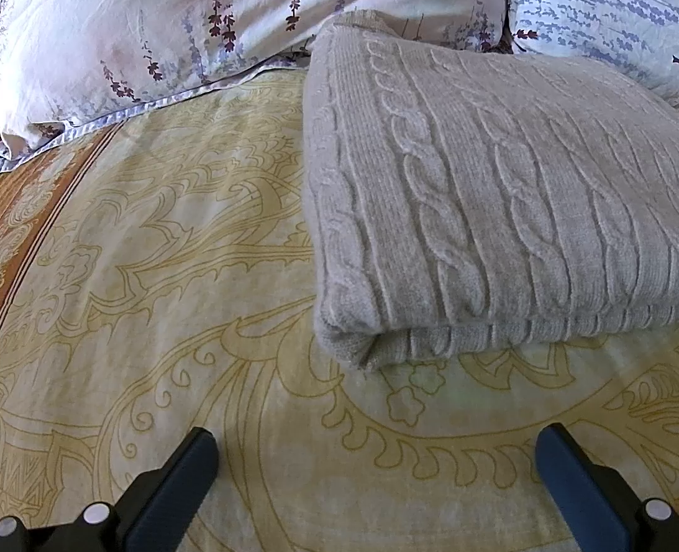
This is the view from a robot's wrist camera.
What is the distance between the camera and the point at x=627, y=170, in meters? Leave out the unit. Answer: 0.109
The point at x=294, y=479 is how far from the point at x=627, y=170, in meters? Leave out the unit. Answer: 0.158
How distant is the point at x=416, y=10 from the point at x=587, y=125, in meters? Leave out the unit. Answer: 0.185
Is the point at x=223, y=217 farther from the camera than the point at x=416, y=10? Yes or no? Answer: No.
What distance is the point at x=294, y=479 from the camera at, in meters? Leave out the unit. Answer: 0.101
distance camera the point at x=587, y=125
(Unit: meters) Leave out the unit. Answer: 0.119
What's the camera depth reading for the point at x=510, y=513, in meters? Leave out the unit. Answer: 0.087
